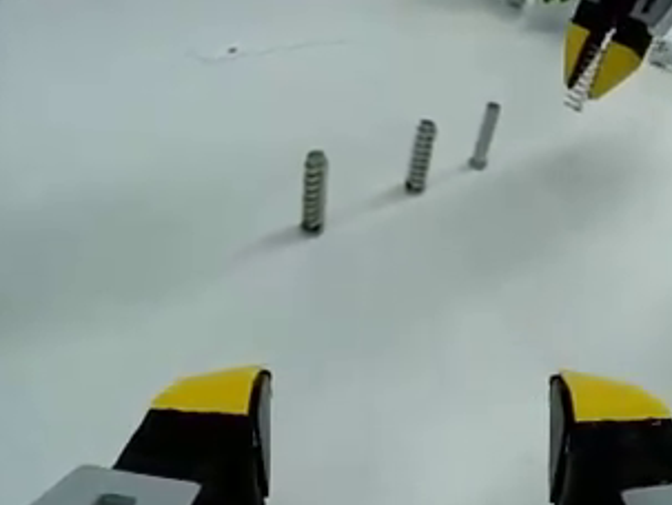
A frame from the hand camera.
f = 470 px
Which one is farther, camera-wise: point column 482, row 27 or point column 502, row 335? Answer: Point column 482, row 27
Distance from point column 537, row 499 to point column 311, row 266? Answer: 18.6 centimetres
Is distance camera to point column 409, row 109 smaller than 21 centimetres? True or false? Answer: False
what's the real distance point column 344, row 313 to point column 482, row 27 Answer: 65.3 centimetres
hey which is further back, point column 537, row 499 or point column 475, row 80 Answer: Point column 475, row 80
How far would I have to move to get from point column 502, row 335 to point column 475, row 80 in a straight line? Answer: 38.1 centimetres
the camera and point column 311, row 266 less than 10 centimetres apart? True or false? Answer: False
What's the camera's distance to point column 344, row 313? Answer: 26.8 centimetres
